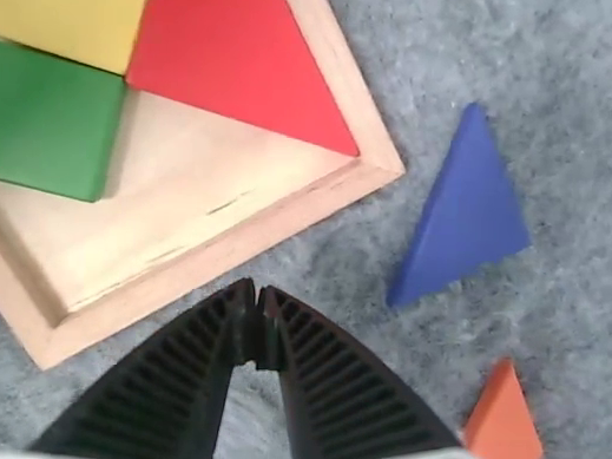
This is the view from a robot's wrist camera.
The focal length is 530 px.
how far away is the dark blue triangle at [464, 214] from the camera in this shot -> 165 millimetres.
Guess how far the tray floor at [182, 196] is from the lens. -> 157 millimetres.
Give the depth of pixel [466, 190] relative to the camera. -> 164 millimetres.
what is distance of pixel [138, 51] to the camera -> 141 millimetres.
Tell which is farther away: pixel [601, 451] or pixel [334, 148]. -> Pixel [601, 451].
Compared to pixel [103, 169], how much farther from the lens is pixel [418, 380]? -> 35 millimetres.
